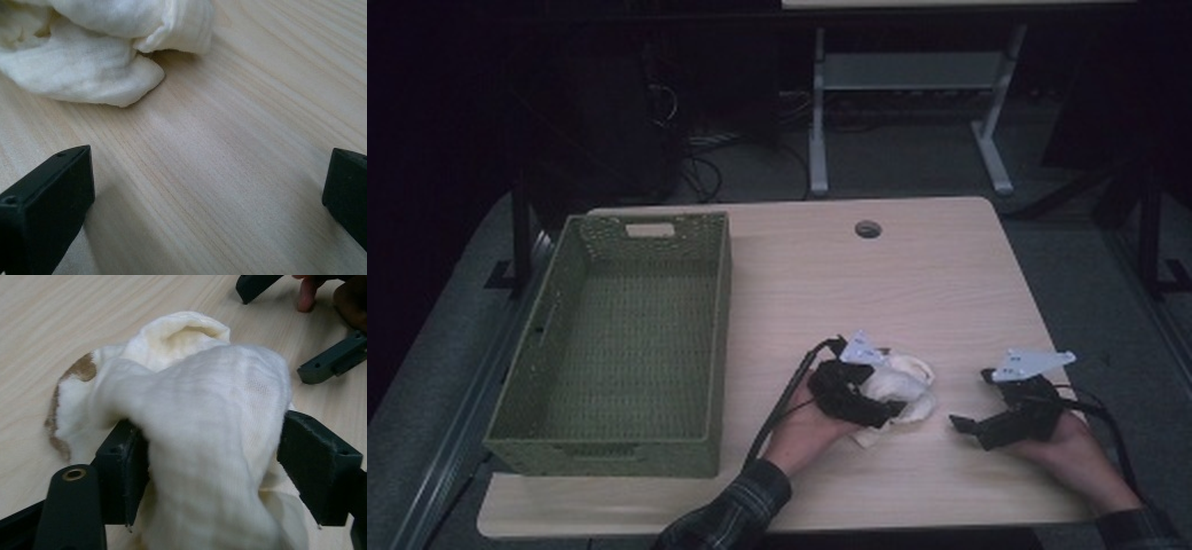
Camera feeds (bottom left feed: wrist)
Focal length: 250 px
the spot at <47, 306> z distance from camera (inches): 7
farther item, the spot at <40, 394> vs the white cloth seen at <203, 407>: spot at <40, 394>
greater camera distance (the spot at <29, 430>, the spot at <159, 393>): spot at <29, 430>
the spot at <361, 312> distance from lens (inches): 8
